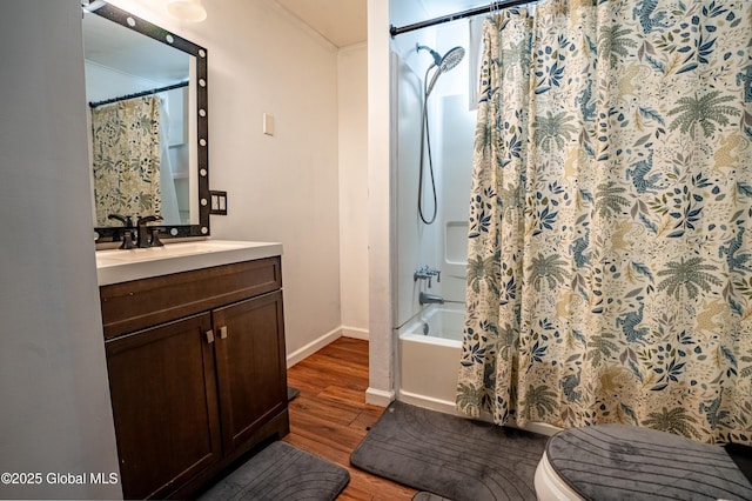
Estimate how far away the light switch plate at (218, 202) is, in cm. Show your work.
Edge pixels: (218, 190), (218, 215)
Physical size ≈ 13.8 cm
Size in the image = 215 - 190 = 25 px
Focal length ≈ 340 px
Depth = focal length * physical size / size in the image = 340 * 13.8 / 25 = 187.7 cm
